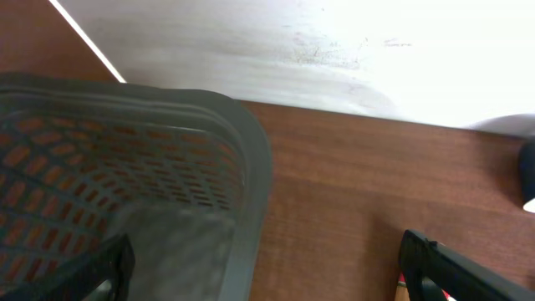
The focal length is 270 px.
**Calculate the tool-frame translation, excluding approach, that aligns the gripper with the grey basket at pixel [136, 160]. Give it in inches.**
left by 6.1 inches and down by 3.0 inches

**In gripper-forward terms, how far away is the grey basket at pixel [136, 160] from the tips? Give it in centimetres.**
about 20.9 centimetres

